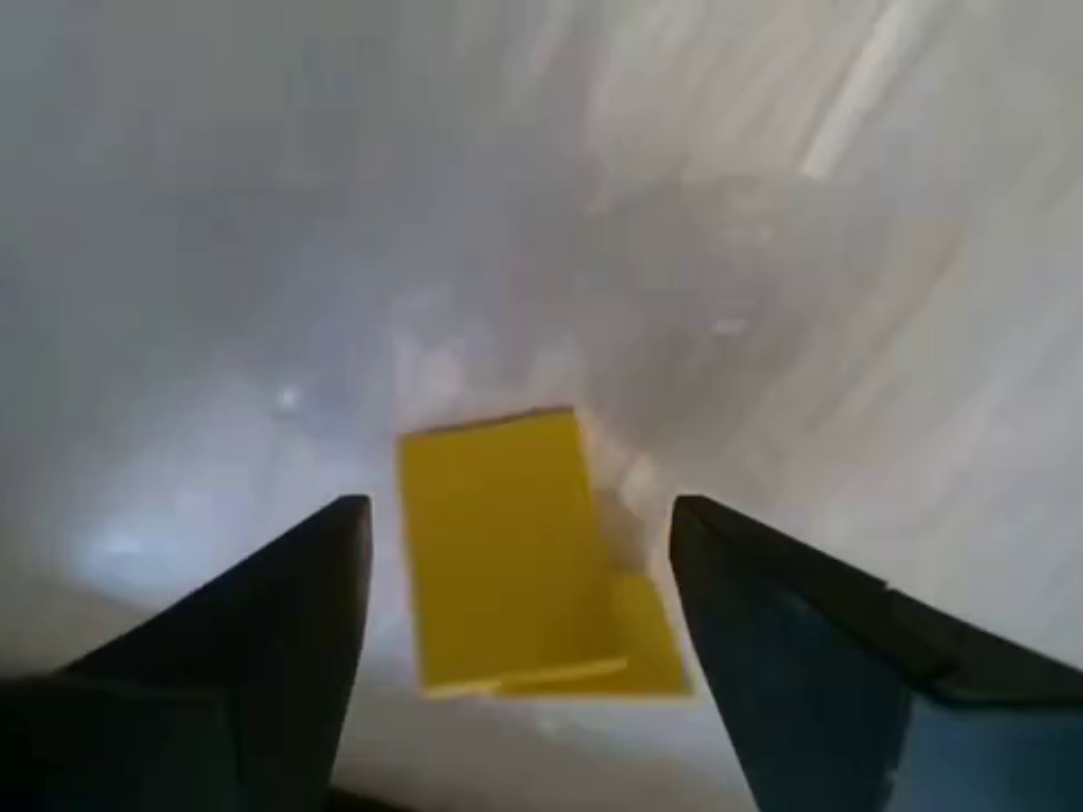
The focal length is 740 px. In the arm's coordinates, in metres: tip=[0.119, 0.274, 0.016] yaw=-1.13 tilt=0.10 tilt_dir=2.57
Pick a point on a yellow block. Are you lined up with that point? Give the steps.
Yellow block: at (499, 542)
Spot straight below the gripper: (531, 521)
Offset right in the picture ≈ -0.005 m
Offset up in the picture ≈ -0.003 m
Picture right, in the arm's axes = (cos(yaw), sin(yaw)) = (cos(-1.13), sin(-1.13)) = (0.427, -0.904)
Picture up, in the arm's axes = (-sin(yaw), cos(yaw)) = (0.904, 0.427)
Move = offset right * picture right + offset up * picture up = -0.005 * (0.427, -0.904) + (-0.003) * (0.904, 0.427) = (-0.005, 0.003) m
New position = tip + move = (0.119, 0.274) + (-0.005, 0.003) = (0.114, 0.277) m
Length of the move = sqrt((-0.005)^2 + 0.003^2) = 0.006 m
Lined up (within 0.02 m)? 0.006 < 0.02, so yes
